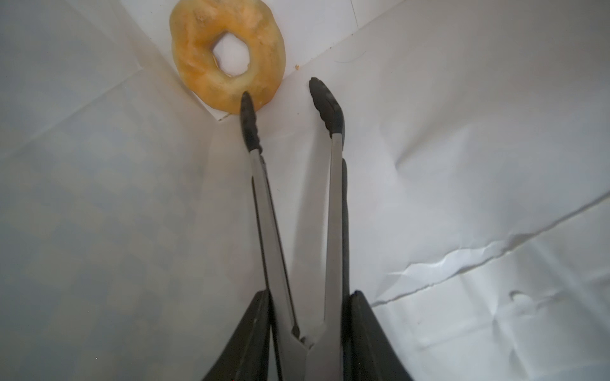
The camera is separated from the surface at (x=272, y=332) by 7.7cm.
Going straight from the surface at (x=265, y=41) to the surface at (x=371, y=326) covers 20.9cm.
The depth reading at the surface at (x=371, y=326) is 6.7cm.
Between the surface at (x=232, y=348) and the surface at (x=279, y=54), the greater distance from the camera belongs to the surface at (x=279, y=54).
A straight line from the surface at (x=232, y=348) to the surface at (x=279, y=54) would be 20.9cm long.
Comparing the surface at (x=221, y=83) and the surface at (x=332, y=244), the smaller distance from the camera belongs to the surface at (x=332, y=244).
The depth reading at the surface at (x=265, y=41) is 18.8cm.
